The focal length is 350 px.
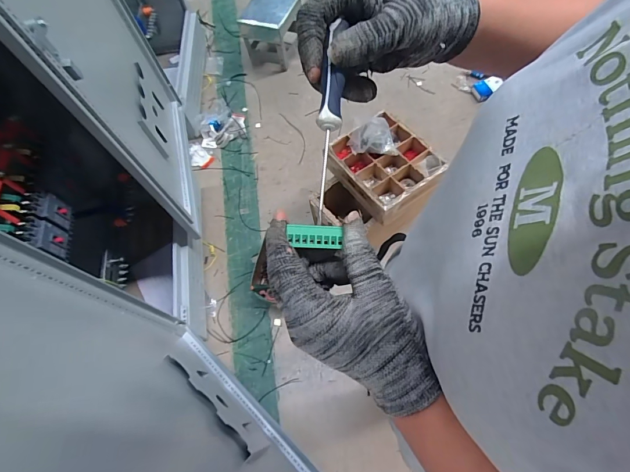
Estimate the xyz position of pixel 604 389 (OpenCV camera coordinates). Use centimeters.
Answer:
(10.6, 5.6, 13.0)

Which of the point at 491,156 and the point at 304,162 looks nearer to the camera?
the point at 491,156

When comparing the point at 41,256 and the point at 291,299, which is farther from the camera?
the point at 41,256

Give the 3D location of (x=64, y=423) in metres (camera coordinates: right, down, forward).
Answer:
(-0.269, 0.202, 0.382)

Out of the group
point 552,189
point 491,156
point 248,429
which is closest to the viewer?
point 552,189

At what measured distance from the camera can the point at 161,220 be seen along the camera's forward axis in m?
1.46

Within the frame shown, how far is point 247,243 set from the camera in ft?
4.88

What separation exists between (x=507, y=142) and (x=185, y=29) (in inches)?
84.56

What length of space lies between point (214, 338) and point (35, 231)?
0.68m

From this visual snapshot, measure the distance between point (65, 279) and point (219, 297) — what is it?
78.4 cm

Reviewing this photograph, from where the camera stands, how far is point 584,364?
138 millimetres

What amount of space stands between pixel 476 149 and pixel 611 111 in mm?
73

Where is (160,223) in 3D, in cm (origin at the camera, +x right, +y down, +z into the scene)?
(-63.8, -5.2, 146.8)

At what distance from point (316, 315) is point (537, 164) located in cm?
14.8

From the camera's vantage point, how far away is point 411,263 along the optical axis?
326 millimetres

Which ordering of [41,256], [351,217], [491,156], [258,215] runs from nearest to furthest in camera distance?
[491,156]
[351,217]
[41,256]
[258,215]

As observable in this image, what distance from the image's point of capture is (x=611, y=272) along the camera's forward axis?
141 mm

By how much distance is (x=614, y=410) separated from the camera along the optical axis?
0.13 meters

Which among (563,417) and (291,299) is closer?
(563,417)

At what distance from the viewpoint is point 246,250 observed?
1.48 metres

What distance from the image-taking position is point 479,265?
0.632 ft

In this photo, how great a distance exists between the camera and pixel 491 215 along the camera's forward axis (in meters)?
0.20

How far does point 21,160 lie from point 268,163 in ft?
3.00
